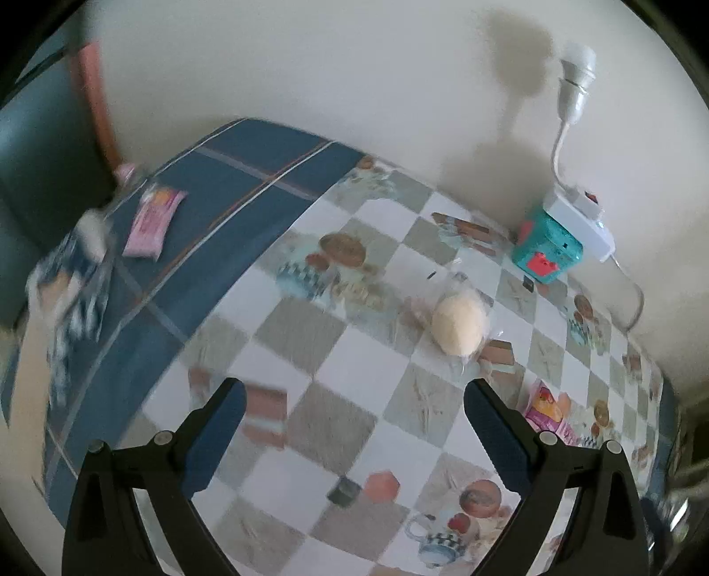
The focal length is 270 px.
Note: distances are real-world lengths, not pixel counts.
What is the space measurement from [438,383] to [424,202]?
9.71 inches

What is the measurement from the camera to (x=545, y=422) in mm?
200

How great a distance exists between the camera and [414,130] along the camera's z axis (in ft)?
1.08

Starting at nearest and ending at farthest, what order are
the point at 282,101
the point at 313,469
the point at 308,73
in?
the point at 313,469 < the point at 308,73 < the point at 282,101

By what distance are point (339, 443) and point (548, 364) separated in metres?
0.27

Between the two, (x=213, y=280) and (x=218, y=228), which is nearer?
(x=213, y=280)

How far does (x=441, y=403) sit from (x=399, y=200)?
264 millimetres

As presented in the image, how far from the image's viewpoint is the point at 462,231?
1.133 ft

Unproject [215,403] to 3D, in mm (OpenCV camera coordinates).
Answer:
(-49, 35, 83)

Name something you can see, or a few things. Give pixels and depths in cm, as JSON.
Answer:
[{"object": "bench", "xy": [337, 426], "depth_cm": 21.1}]

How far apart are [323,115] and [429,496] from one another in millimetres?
527

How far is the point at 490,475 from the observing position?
8.01 inches

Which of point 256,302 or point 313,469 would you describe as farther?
point 256,302

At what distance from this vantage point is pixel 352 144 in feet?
1.29

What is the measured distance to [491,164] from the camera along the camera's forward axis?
310mm

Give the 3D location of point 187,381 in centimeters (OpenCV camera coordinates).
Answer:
(-14.8, 6.8, 20.3)

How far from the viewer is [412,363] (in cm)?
24.7

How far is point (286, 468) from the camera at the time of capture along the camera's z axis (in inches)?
7.38
